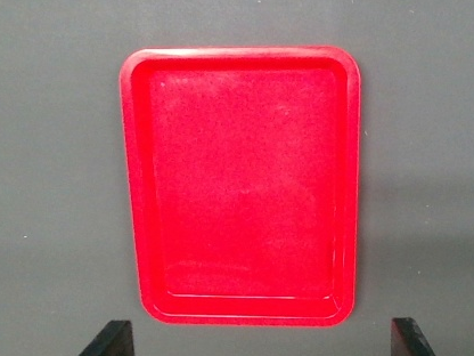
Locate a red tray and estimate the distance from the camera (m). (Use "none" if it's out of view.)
[244, 186], 0.536 meters
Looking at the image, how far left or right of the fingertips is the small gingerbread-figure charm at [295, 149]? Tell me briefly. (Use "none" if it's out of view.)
none
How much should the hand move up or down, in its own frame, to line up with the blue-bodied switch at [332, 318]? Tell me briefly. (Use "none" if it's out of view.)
none
